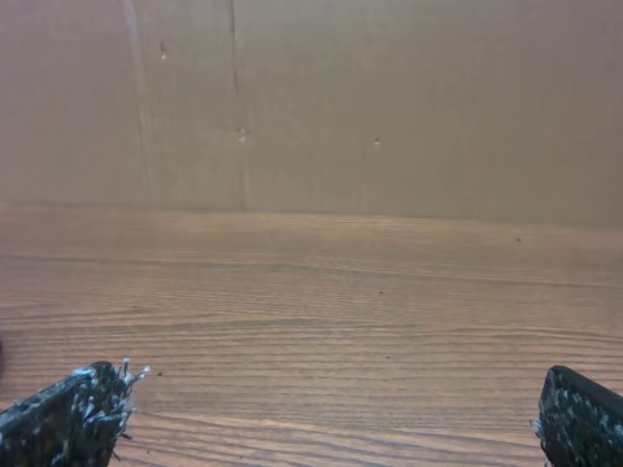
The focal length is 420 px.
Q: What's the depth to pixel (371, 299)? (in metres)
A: ~0.432 m.
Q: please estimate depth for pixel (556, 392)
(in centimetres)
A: ~8.7 cm.
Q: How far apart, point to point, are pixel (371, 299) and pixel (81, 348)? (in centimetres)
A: ~27.0 cm.
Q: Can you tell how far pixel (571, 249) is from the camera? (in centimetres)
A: ~50.9 cm.
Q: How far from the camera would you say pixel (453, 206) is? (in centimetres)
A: ~60.5 cm.
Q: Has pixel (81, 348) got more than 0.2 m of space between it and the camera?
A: Yes.
